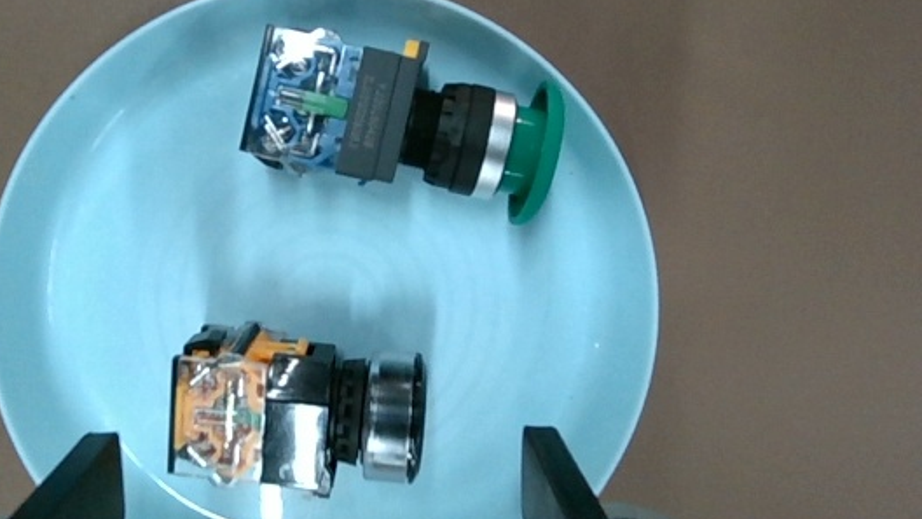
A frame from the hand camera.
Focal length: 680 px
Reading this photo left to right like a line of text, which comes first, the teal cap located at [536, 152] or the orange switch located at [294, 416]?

the orange switch

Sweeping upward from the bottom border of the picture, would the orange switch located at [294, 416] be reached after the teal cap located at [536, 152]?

no

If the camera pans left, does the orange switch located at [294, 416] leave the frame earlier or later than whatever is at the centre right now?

later

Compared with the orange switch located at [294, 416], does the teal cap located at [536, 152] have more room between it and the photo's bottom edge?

yes

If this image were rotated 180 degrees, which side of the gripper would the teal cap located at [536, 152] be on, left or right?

left

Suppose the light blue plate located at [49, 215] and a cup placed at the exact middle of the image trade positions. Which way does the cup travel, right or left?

left

